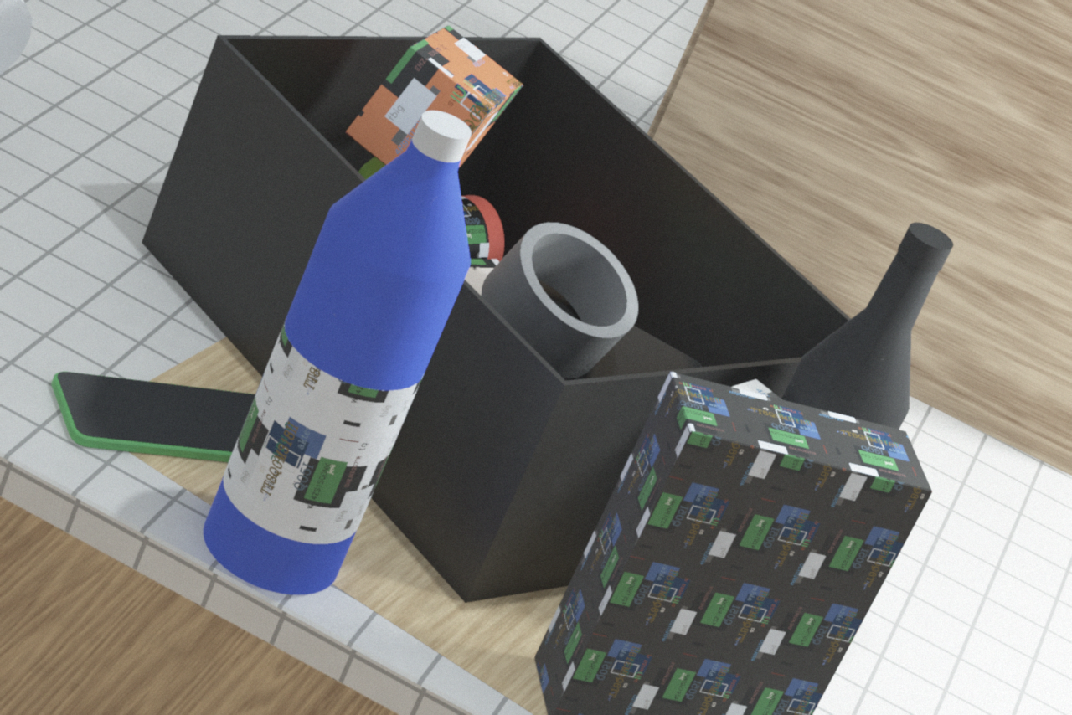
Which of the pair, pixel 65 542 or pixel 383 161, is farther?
pixel 65 542

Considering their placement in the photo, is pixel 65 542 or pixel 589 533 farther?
pixel 65 542

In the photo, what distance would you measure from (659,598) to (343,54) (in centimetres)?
53.4

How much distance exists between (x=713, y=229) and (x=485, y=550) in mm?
359

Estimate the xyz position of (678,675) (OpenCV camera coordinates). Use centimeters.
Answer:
(8.6, 19.1, 182.2)

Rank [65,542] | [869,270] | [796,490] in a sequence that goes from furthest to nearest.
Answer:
[65,542], [869,270], [796,490]

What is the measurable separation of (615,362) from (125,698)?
1000mm

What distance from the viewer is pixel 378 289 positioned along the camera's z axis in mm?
1729

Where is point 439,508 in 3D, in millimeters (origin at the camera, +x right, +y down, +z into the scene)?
(-61, 95, 1914)

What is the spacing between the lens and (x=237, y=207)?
2044mm

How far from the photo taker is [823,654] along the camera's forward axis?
6.003 ft

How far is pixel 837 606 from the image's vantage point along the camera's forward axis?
1.811 meters

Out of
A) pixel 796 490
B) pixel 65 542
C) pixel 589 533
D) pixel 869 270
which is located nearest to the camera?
pixel 796 490

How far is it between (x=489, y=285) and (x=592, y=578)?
0.892 feet

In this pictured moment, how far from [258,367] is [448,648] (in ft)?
0.938

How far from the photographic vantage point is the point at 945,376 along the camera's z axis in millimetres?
2364

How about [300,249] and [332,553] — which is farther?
[300,249]

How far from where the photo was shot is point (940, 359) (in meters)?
2.359

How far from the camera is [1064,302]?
2.314 m

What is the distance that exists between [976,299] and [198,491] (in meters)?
0.714

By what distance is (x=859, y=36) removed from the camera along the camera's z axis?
7.460 feet

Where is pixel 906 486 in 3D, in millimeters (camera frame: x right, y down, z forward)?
(216, 75, 1769)

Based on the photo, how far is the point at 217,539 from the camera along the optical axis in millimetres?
1837
